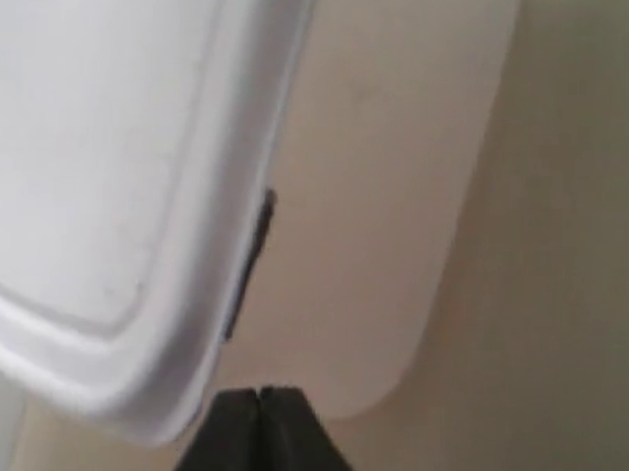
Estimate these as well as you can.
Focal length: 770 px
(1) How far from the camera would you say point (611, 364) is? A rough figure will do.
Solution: About 13 cm
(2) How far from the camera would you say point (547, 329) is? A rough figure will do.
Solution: About 14 cm
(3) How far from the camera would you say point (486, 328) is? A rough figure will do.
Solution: About 15 cm
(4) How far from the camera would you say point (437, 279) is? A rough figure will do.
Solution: About 16 cm
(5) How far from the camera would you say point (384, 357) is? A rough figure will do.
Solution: About 16 cm
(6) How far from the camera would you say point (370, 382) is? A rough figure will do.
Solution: About 16 cm
